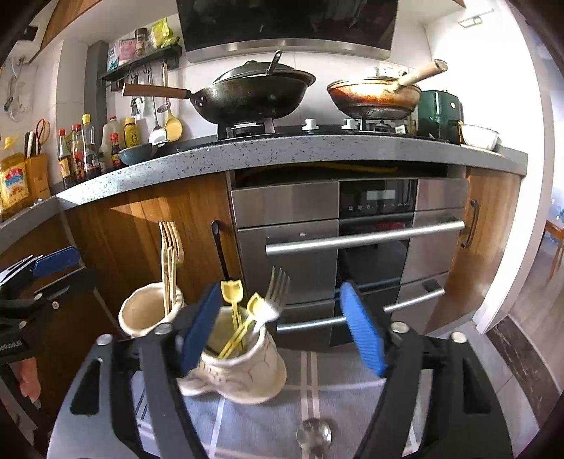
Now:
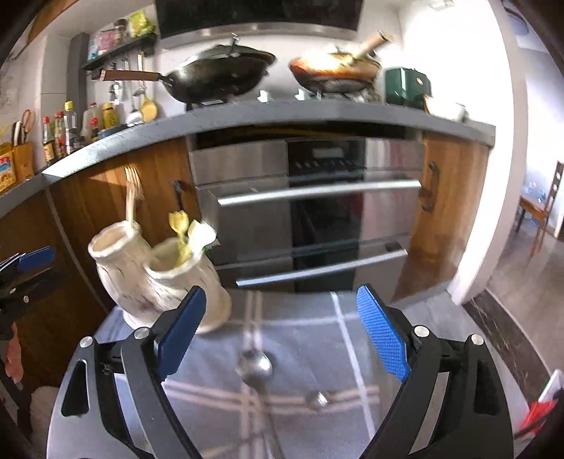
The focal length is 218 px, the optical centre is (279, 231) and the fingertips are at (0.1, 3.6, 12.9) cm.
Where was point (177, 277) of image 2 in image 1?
[237, 364]
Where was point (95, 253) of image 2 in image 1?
[129, 329]
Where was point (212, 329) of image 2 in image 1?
[267, 399]
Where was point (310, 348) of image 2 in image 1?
[367, 412]
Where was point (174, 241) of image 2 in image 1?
[227, 311]
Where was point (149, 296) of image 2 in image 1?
[200, 374]
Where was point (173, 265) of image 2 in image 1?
[228, 341]
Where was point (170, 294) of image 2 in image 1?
[227, 377]
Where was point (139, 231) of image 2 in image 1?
[181, 302]
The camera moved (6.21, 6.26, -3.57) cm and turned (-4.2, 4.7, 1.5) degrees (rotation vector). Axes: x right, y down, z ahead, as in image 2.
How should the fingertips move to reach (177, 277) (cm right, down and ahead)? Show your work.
In image 1: (237, 364)
Lens distortion: too large to triangulate
Depth: about 21.4 cm
Right of the camera: about -11.1 cm
Down from the camera: about 5.0 cm
Offset = (right, down, depth) - fingertips = (-11.1, 5.0, 21.4) - (0.1, 3.6, 12.9) = (-11.2, 1.4, 8.5) cm
Would closing now pinch that exact spot? no
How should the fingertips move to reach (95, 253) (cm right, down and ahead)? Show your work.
In image 1: (129, 329)
Lens distortion: too large to triangulate
Depth: about 19.0 cm
Right of the camera: about -22.2 cm
Down from the camera: about 2.7 cm
Offset = (right, down, depth) - fingertips = (-22.2, 2.7, 19.0) - (0.1, 3.6, 12.9) = (-22.3, -0.9, 6.1) cm
Would closing now pinch that exact spot? no
